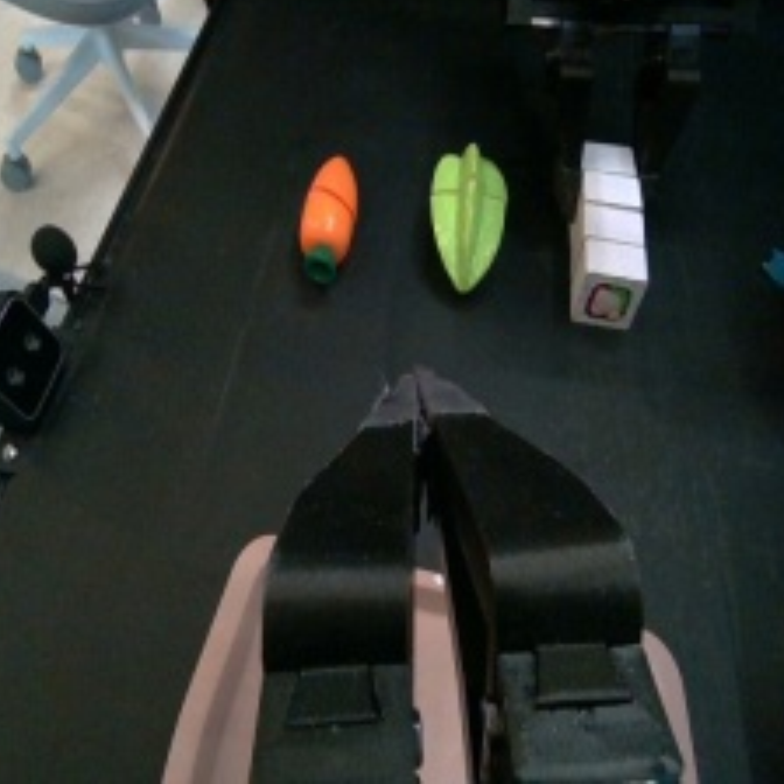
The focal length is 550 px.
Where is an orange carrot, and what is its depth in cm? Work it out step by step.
Pixel: (330, 208)
Edges: (303, 215), (355, 222)
Size in pixels = √((355 − 303)² + (222 − 215)²) = 52 px
Real size ≈ 3.3 cm
Depth = focal length × real size ÷ size in pixels = 550 × 3.3 ÷ 52 = 34.9 cm
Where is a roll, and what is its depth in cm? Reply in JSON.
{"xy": [610, 236], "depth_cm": 32.0}
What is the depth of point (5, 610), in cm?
26.4
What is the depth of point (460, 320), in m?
0.341
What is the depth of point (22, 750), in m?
0.237
